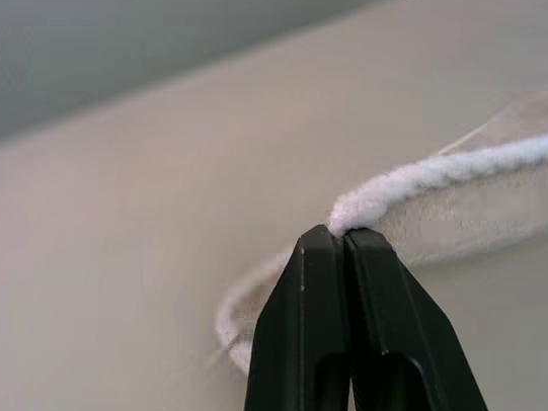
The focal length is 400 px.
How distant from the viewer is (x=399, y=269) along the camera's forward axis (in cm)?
7.2

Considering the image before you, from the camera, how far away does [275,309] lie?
0.068m

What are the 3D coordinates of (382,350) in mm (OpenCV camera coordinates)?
(16, 22, 59)

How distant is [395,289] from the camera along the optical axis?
0.068 meters

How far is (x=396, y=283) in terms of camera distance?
0.069m

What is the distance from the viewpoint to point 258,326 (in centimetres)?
6.8

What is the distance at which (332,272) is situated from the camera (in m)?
0.071

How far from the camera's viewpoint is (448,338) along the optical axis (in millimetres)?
62

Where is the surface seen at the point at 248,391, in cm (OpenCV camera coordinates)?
(-0.4, 2.8, 5.9)

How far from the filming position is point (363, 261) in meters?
0.073

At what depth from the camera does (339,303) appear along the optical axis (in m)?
0.065
